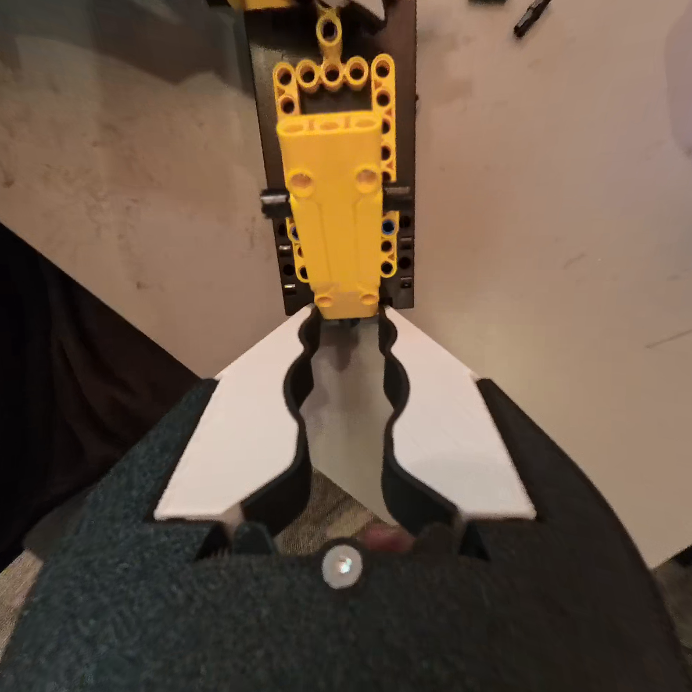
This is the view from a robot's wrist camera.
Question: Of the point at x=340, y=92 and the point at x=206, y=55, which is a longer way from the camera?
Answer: The point at x=206, y=55

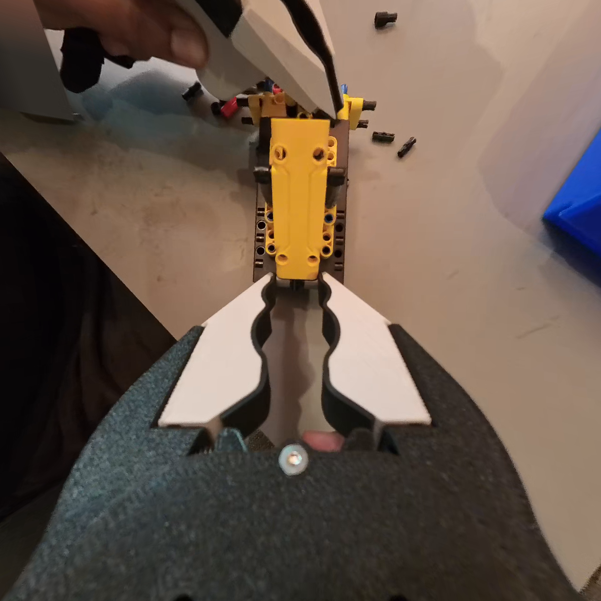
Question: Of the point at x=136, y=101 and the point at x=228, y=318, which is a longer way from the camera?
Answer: The point at x=136, y=101

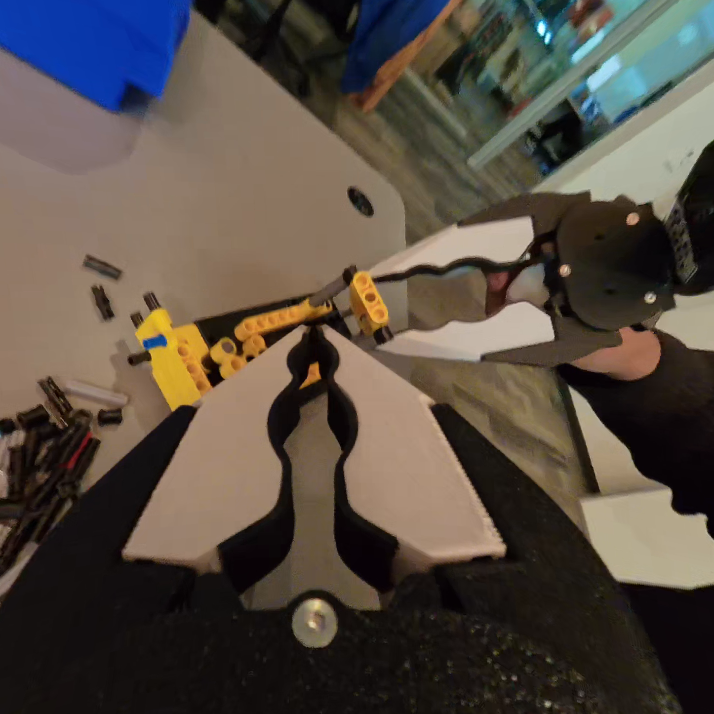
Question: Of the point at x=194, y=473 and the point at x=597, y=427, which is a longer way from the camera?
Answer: The point at x=597, y=427

